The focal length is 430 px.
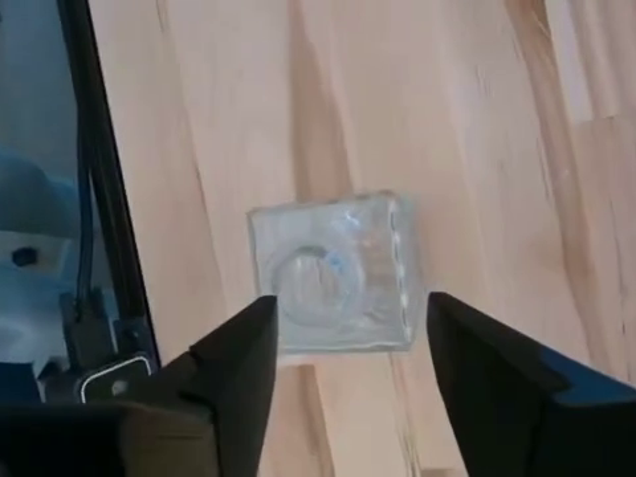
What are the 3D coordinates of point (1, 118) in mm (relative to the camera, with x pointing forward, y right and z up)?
(1412, -1059, 401)

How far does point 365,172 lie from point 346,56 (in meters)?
0.056

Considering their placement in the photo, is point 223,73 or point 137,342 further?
point 137,342

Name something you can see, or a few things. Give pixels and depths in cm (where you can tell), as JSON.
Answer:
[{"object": "clear vase", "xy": [337, 270]}, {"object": "table", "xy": [478, 133], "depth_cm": 18.9}]

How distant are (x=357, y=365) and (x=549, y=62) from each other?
16.0 cm

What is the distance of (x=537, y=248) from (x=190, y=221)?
174 mm

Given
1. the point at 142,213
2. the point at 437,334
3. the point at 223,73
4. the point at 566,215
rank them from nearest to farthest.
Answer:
the point at 437,334, the point at 566,215, the point at 223,73, the point at 142,213

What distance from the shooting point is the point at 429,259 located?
0.200 metres

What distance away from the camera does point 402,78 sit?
19.7 centimetres

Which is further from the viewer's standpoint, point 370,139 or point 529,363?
point 370,139

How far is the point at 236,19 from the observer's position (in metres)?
0.220

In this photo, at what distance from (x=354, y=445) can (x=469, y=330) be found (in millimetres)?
162

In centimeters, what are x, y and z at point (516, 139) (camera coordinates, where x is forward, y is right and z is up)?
(18.5, 8.5, 4.2)

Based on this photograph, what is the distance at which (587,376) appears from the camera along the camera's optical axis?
65mm

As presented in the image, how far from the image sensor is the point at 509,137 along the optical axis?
186 millimetres

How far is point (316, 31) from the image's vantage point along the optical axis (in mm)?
208

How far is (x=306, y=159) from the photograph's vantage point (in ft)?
0.703

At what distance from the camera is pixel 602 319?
0.180 metres
